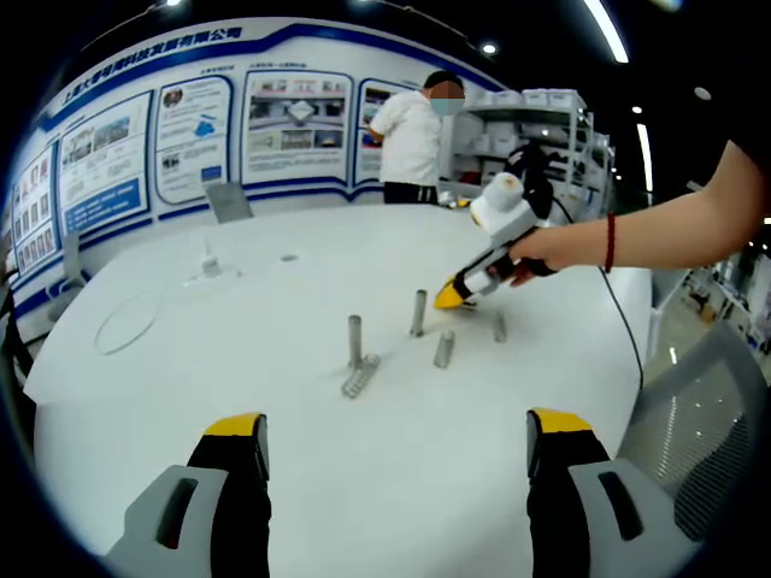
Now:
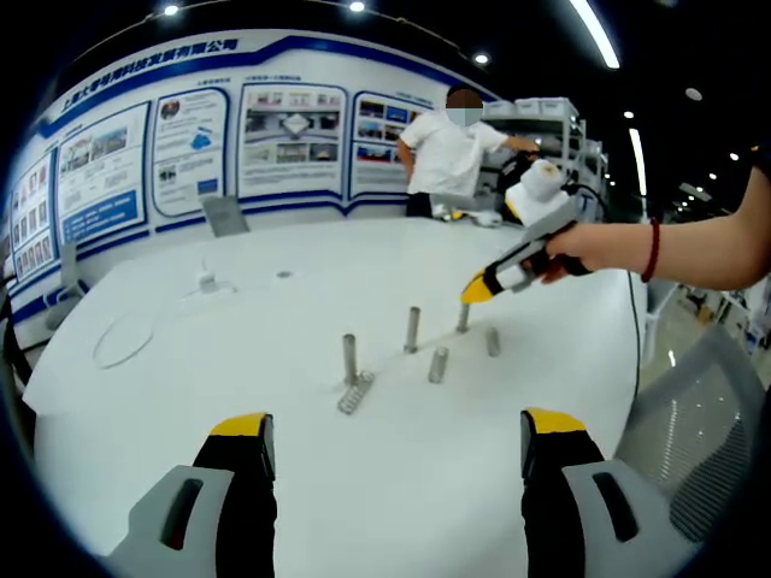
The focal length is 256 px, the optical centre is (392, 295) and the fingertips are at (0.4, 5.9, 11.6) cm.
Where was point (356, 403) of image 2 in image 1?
[361, 387]
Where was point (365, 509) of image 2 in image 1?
[368, 498]
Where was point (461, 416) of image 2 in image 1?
[468, 402]
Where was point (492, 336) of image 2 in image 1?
[498, 321]
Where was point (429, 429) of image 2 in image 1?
[435, 415]
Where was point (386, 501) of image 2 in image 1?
[389, 489]
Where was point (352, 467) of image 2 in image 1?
[355, 454]
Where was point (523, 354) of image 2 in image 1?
[528, 341]
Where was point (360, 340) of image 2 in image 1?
[366, 321]
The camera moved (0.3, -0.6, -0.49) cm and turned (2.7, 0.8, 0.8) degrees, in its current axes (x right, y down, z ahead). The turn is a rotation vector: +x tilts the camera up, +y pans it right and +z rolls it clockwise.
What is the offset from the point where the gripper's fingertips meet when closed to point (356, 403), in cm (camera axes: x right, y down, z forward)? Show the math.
Match in image 1: (361, 387)
Lens distortion: small
Without the rotation = (361, 387) rotated by (-2.7, -0.8, -0.8) degrees = (358, 402)
Shift in x = 358 − 356 = 2 px, too small to triangulate
Depth ≈ 22.4 cm
Right of the camera ≈ -3.4 cm
Down from the camera ≈ 10.2 cm
Offset = (right, down, depth) − fingertips = (-3.4, 10.2, 22.4) − (0.4, 5.9, 11.6) = (-3.8, 4.3, 10.8) cm
Is that point where the fingertips would close? no
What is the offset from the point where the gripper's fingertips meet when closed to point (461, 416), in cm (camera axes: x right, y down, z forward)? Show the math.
Match in image 1: (468, 402)
Lens distortion: too large to triangulate
Depth ≈ 21.8 cm
Right of the camera ≈ 6.6 cm
Down from the camera ≈ 11.5 cm
Offset = (right, down, depth) − fingertips = (6.6, 11.5, 21.8) − (0.4, 5.9, 11.6) = (6.2, 5.6, 10.2) cm
Is that point where the fingertips would close? no
